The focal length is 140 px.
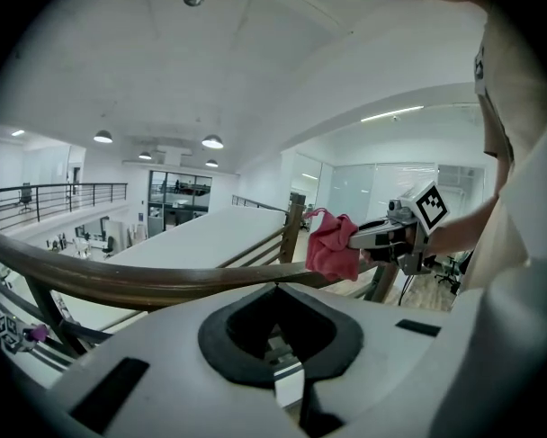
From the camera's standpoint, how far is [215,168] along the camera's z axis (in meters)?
6.947

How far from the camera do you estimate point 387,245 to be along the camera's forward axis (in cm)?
18.8

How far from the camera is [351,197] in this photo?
10.726 feet

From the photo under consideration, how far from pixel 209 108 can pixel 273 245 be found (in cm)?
431.7

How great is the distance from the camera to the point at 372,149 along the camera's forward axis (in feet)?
8.735

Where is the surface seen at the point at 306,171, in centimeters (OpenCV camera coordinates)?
(89.0, -130.0, 353.7)

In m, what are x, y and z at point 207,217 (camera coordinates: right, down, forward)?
(-0.856, -0.022, 1.674)

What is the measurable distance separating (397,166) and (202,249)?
3.921 meters

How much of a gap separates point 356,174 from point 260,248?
10.018 feet

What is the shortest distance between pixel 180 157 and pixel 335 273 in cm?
687.6

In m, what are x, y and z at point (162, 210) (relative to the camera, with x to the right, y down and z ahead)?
(-6.281, -0.495, 6.519)

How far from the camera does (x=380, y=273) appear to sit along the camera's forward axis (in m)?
0.711

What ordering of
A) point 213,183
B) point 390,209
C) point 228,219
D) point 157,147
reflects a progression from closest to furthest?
point 390,209 → point 228,219 → point 157,147 → point 213,183

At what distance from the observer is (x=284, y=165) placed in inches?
120.98

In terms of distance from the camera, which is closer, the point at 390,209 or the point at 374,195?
the point at 390,209

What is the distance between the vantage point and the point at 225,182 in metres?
7.500

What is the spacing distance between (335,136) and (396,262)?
4434mm

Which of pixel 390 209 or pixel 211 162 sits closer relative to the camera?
pixel 390 209

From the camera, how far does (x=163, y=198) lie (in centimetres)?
643.9

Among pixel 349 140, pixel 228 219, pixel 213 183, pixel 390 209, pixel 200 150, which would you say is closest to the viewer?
pixel 390 209

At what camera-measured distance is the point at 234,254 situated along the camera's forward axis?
188.3 cm

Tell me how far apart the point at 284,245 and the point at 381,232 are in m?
2.049

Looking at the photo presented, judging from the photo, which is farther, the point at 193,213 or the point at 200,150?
the point at 193,213
